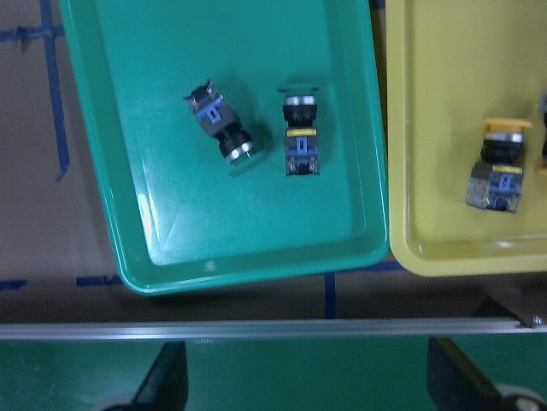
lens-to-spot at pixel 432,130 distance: 35 cm
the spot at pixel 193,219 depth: 38 cm
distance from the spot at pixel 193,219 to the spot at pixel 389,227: 18 cm
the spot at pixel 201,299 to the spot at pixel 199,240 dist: 6 cm
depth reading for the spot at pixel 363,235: 37 cm
